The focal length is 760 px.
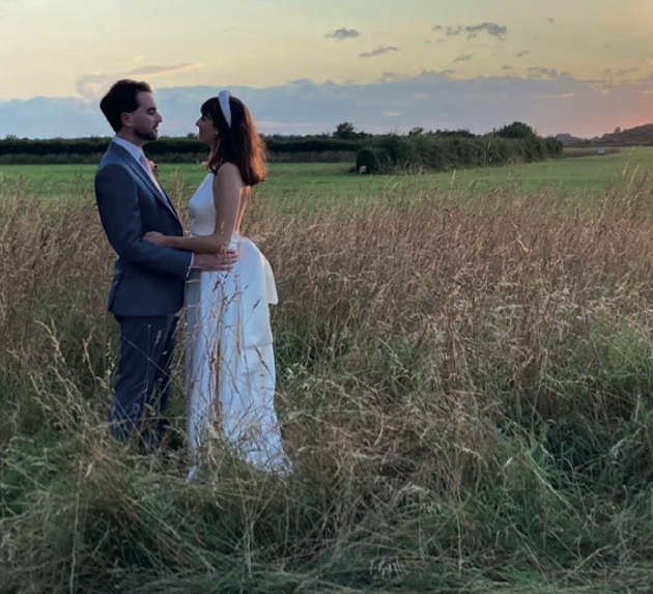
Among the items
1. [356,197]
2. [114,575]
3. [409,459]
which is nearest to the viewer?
[114,575]

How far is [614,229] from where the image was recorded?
7094 mm

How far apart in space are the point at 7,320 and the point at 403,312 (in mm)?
2509

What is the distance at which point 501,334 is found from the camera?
14.4ft

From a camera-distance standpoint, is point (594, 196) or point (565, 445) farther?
point (594, 196)

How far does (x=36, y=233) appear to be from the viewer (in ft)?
20.4

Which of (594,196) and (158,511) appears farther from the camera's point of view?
(594,196)

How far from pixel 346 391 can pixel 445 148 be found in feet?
46.8

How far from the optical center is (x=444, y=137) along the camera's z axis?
18844 millimetres

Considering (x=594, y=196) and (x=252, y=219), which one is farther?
(x=594, y=196)

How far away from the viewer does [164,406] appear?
161 inches

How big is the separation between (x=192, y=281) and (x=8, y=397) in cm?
128

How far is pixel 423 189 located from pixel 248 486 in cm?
579

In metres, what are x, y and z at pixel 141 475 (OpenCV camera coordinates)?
(-0.76, 0.74, 3.14)

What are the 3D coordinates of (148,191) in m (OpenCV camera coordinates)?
(-0.86, -0.51, 3.69)

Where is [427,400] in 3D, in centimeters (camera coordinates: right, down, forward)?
(49, 50, 367)

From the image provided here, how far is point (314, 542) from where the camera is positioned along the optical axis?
3.02m

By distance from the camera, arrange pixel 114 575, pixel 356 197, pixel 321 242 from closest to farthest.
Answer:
pixel 114 575 < pixel 321 242 < pixel 356 197

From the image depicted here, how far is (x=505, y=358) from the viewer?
421 centimetres

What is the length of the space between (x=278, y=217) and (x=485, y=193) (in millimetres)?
2492

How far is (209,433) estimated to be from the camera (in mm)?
3254

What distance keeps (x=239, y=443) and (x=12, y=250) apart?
9.43ft

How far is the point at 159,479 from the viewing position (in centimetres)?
312
